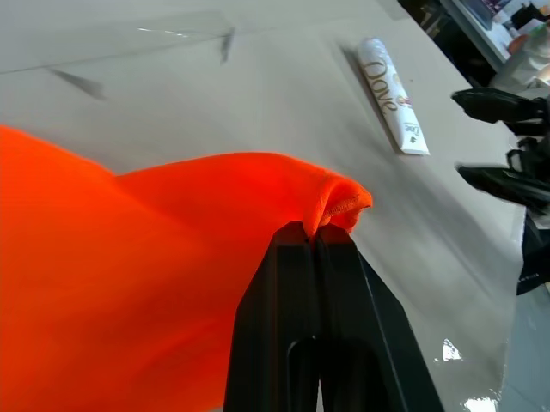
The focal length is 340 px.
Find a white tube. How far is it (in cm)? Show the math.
Pixel: (379, 69)
Opposite edges: (378, 105), (406, 92)
Size in the image = sqrt((406 - 378)^2 + (105 - 92)^2) = 31 px
True size ≈ 3.6 cm
Distance from the camera = focal length * true size / size in the image = 340 * 3.6 / 31 = 39.5 cm
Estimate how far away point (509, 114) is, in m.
0.286
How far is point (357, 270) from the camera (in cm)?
7.0
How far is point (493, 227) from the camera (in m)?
0.397
